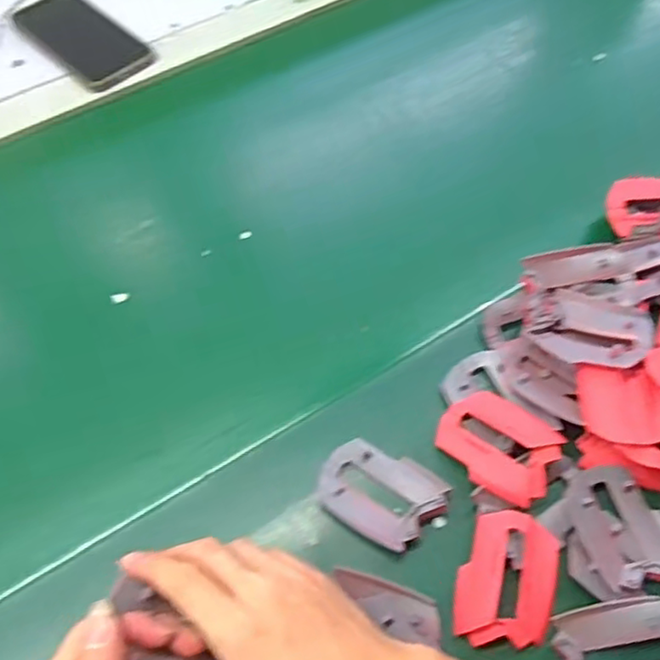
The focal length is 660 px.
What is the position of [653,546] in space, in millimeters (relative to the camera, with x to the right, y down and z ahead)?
(206, 138, 398)

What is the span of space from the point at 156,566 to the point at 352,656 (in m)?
0.111

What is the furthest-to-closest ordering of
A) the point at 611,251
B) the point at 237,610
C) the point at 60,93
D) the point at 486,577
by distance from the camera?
1. the point at 60,93
2. the point at 611,251
3. the point at 486,577
4. the point at 237,610

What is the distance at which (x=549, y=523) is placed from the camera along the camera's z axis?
1.354 feet

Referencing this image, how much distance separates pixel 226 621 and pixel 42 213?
972mm

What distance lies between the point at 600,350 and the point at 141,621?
32.8cm

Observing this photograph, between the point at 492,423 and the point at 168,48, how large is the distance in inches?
19.70

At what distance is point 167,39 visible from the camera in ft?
2.300

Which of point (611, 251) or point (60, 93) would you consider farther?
point (60, 93)

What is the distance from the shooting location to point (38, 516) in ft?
3.893

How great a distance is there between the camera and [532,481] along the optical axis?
0.407 metres

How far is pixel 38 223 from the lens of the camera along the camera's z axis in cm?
112.6

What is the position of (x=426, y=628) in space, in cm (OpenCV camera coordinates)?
(5.9, 18.1, 38.2)

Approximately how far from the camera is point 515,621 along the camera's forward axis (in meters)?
0.378

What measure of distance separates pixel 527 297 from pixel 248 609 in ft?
0.972

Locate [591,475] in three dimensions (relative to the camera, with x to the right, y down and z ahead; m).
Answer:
(0.174, 0.097, 0.423)

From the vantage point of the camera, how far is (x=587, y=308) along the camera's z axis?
0.464 metres

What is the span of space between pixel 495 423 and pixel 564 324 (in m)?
0.095

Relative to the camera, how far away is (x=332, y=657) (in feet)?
1.008

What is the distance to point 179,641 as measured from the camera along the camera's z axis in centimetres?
32.9

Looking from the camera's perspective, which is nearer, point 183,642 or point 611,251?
point 183,642

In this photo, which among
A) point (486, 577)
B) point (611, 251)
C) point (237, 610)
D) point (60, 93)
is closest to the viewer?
point (237, 610)
